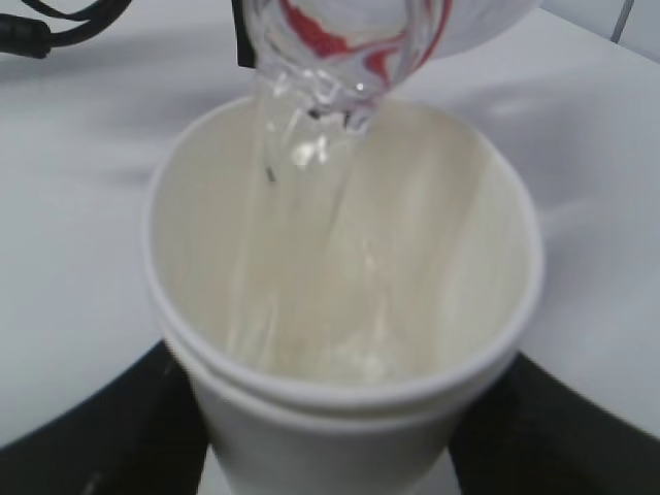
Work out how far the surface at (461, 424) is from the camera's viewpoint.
About 9.9 cm.
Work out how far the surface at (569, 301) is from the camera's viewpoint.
About 21.8 cm.
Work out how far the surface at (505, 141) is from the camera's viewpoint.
About 31.2 cm.
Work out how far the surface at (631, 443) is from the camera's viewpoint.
About 6.6 cm.
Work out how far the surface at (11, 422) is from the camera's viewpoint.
About 18.4 cm.
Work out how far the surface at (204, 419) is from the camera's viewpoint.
About 9.9 cm.
